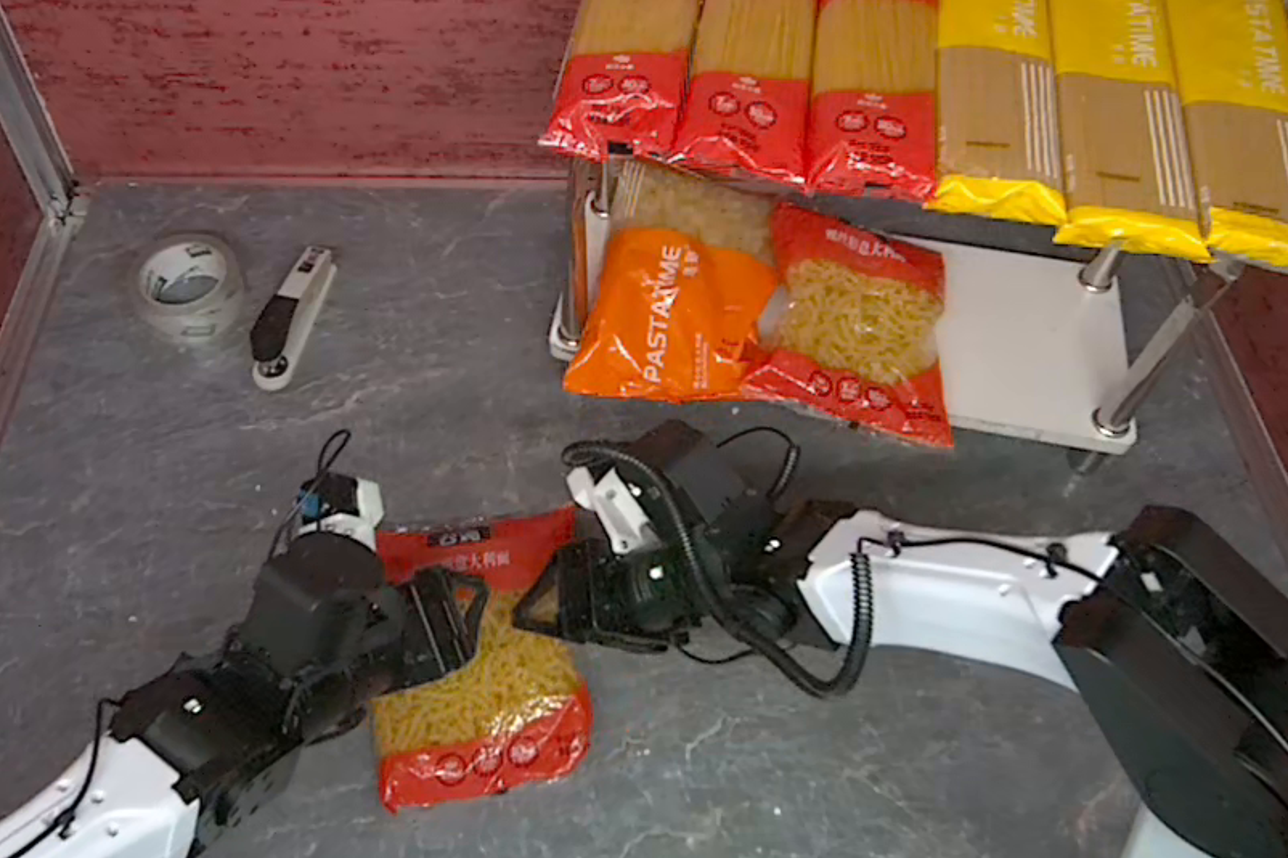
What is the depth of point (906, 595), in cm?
59.6
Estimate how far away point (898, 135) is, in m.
0.743
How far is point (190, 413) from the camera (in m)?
1.058
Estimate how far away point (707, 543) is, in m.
0.714
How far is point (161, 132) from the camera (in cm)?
122.0
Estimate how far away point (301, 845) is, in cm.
82.4
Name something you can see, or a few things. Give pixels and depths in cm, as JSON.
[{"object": "yellow spaghetti bag", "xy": [1259, 171], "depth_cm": 73.6}, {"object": "yellow spaghetti bag", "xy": [1124, 163], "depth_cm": 74.1}, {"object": "yellow spaghetti bag crosswise", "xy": [1001, 95], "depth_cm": 78.0}, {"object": "black white stapler", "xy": [283, 322], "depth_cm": 106.5}, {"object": "clear packing tape roll", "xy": [190, 283], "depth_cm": 114.2}]
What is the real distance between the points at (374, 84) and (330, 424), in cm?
34.6
